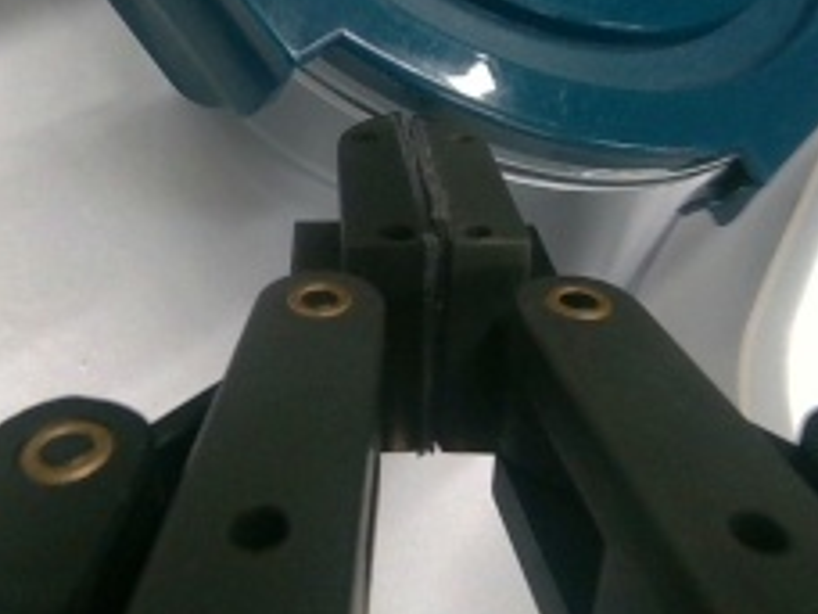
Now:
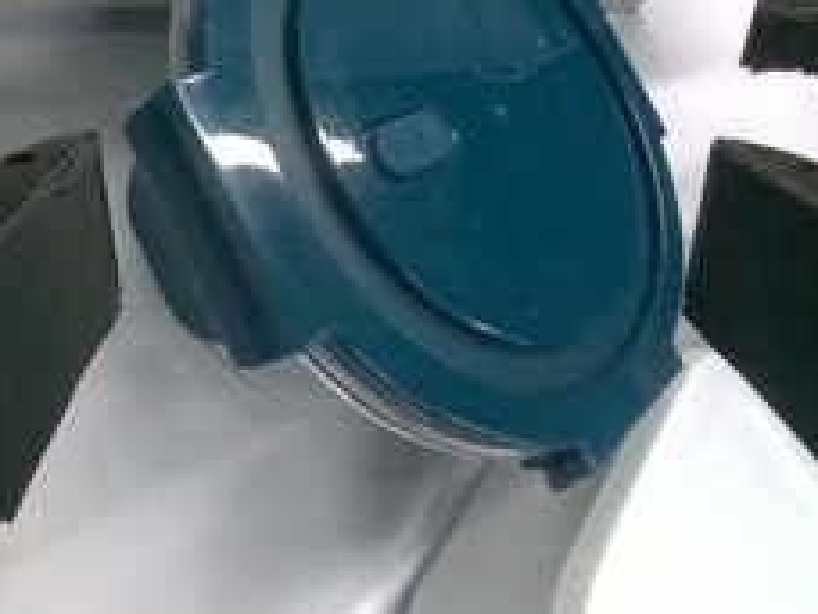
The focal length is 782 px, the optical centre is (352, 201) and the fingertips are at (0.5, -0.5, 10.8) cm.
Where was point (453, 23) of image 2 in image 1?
out of view
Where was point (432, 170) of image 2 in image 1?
out of view
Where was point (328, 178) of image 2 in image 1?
out of view
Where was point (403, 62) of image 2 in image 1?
out of view
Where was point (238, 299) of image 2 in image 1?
[214, 27]
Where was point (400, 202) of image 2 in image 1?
out of view
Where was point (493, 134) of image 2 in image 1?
out of view
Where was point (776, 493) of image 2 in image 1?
out of view
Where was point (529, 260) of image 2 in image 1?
out of view
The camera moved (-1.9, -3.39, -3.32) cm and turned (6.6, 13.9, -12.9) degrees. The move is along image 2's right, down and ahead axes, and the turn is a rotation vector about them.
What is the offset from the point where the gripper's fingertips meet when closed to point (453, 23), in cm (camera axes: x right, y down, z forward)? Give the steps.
Match in image 1: out of view, so can't triangulate
Estimated depth ≈ 18.2 cm
Right of the camera = (x - centre x) · depth / focal length = (453 - 352) · 18.2 / 782 = 2.4 cm
Down from the camera = (y - centre y) · depth / focal length = (23 - 201) · 18.2 / 782 = -4.1 cm
Offset = (right, down, depth) - fingertips = (2.4, -4.1, 18.2) - (0.5, -0.5, 10.8) = (1.9, -3.6, 7.4) cm
If I closed now, would that point be between the fingertips? no
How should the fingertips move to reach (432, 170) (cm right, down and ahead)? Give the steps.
Match in image 1: out of view, so can't triangulate
Estimated depth ≈ 15.9 cm
Right of the camera = (x - centre x) · depth / focal length = (432 - 352) · 15.9 / 782 = 1.6 cm
Down from the camera = (y - centre y) · depth / focal length = (170 - 201) · 15.9 / 782 = -0.6 cm
Offset = (right, down, depth) - fingertips = (1.6, -0.6, 15.9) - (0.5, -0.5, 10.8) = (1.1, -0.1, 5.1) cm
If I closed now, would that point be between the fingertips? no
